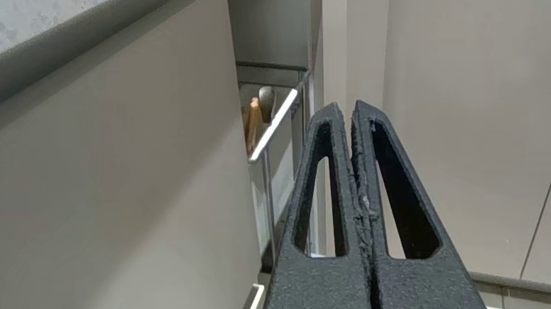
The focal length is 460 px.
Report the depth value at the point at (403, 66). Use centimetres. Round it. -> Somewhere near 74 cm.
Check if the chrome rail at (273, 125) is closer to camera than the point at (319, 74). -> yes
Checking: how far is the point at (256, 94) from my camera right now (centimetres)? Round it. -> Its depth is about 65 cm.
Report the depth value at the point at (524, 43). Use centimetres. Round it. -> Close to 66 cm.
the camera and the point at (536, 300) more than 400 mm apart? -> yes
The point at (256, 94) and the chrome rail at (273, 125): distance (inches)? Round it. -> It's about 3 in.
